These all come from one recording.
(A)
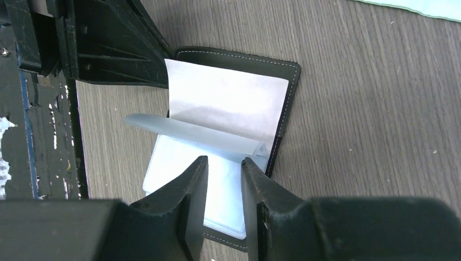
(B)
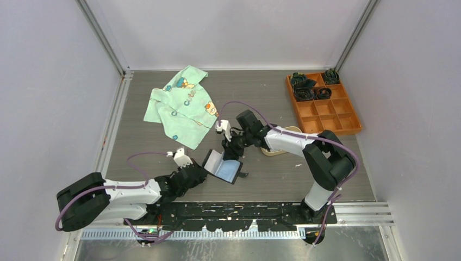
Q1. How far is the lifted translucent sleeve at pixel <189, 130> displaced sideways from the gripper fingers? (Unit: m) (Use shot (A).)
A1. left by 0.026 meters

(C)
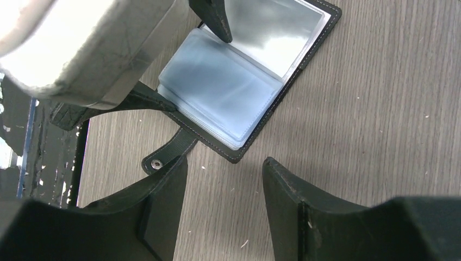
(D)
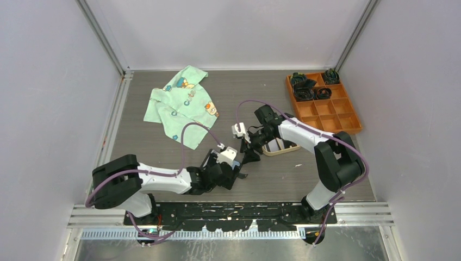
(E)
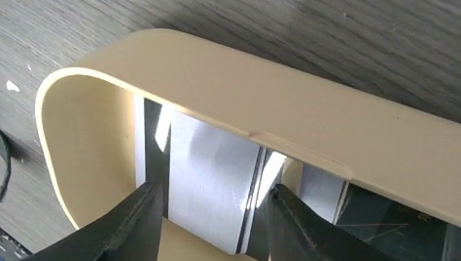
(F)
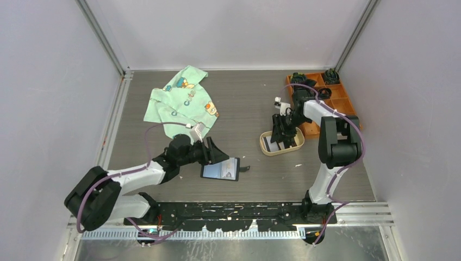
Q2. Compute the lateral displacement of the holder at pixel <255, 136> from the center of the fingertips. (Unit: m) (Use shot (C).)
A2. right by 0.027 meters

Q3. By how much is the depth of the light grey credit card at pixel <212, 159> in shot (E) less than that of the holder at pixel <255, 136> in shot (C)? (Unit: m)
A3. 0.054 meters

